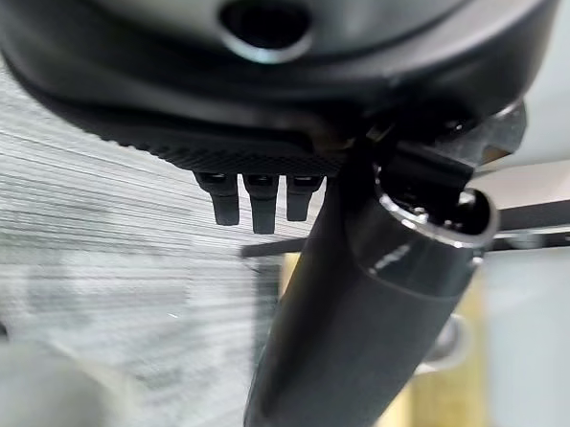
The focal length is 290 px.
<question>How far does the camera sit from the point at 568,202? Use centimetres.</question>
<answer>~24.1 centimetres.</answer>
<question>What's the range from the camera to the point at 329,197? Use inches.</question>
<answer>~2.7 inches.</answer>
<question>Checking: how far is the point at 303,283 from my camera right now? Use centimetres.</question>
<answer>~7.1 centimetres.</answer>
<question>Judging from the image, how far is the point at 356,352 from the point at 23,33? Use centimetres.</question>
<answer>~8.3 centimetres.</answer>
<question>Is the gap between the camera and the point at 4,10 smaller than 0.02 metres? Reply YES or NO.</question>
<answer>NO.</answer>
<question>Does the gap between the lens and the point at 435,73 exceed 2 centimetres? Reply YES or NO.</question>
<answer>YES.</answer>
